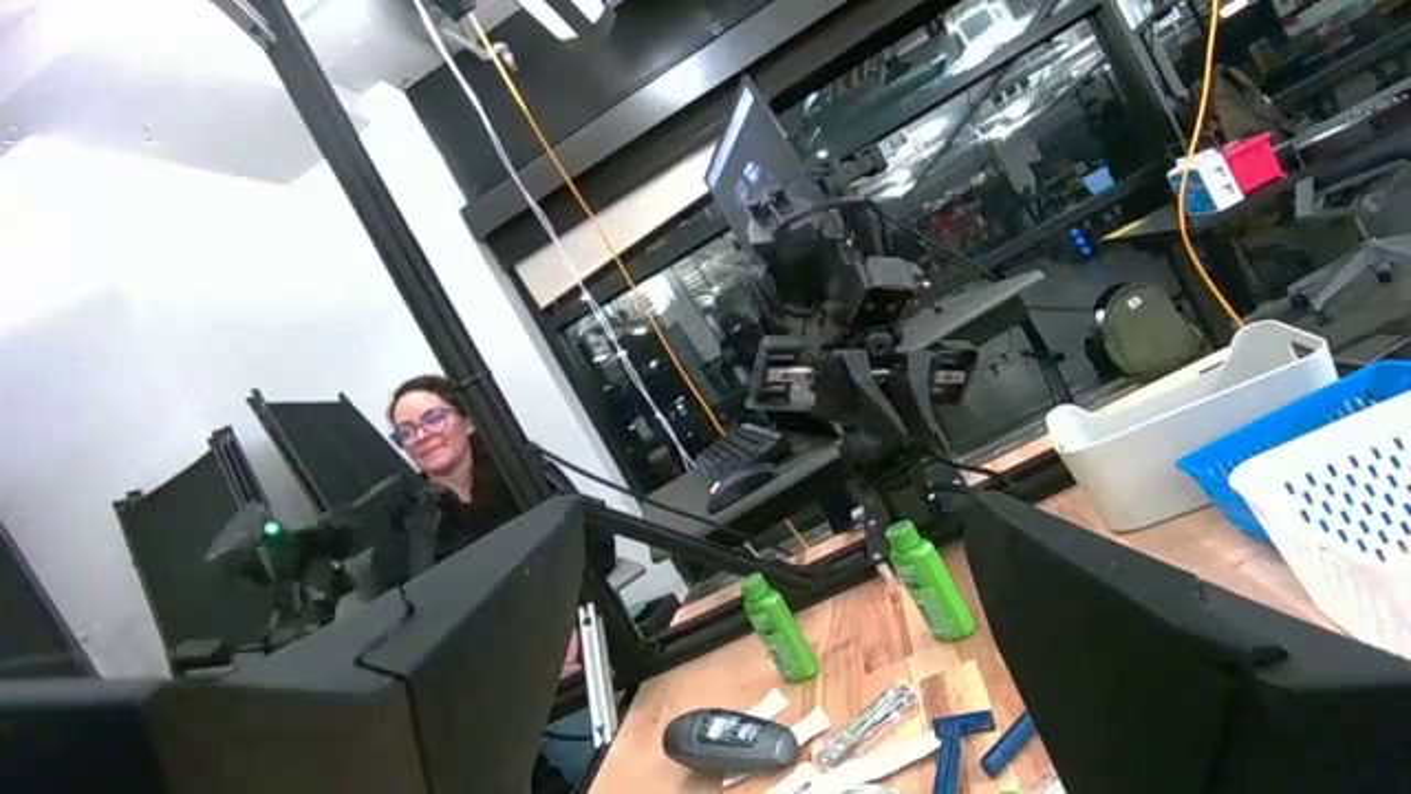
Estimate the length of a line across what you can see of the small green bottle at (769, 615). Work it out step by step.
Actual size ~ 10.0 cm
Opposite edges: (747, 577), (806, 678)
Size in pixels = sqrt((806 - 747)**2 + (678 - 577)**2) = 117 px
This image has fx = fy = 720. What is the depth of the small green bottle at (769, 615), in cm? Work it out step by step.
Distance from the camera = focal length * actual size / size in pixels = 720 * 10.0 / 117 = 61.5 cm
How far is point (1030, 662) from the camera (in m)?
0.089
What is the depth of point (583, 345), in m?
3.701
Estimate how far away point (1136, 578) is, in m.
0.075
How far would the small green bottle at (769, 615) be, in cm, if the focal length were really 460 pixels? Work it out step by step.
Distance from the camera = focal length * actual size / size in pixels = 460 * 10.0 / 117 = 39.3 cm
